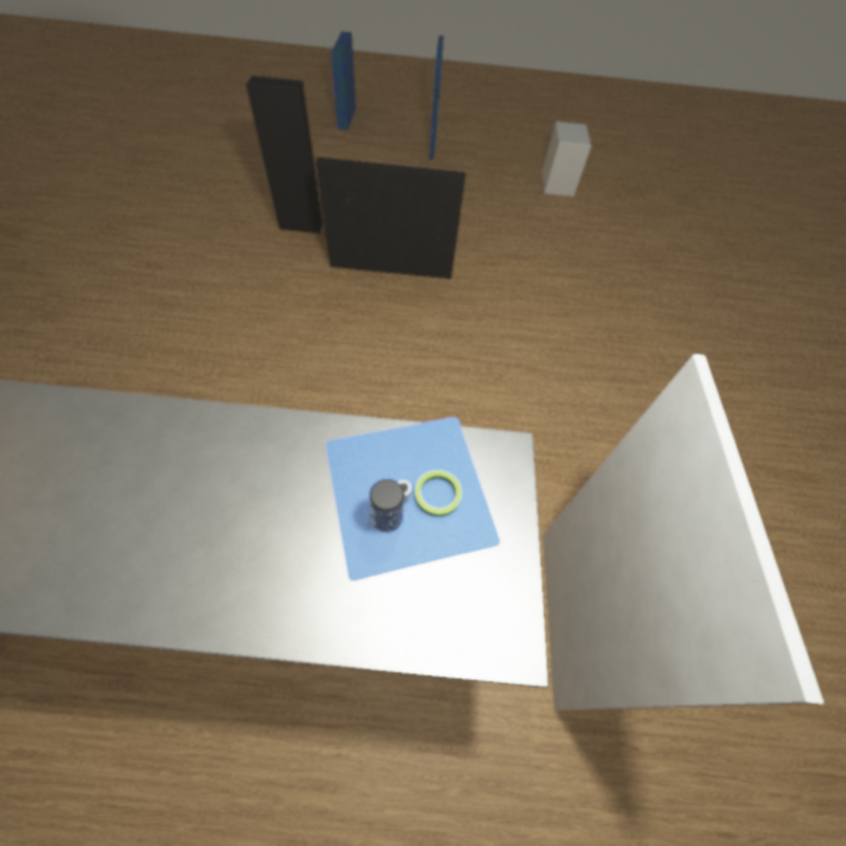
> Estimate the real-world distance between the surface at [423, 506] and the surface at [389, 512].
12 cm
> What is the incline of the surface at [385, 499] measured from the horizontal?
1°
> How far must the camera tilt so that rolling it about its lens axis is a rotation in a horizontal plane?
33°
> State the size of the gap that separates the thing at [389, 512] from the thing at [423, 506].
4 cm
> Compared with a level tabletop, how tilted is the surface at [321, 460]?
2°
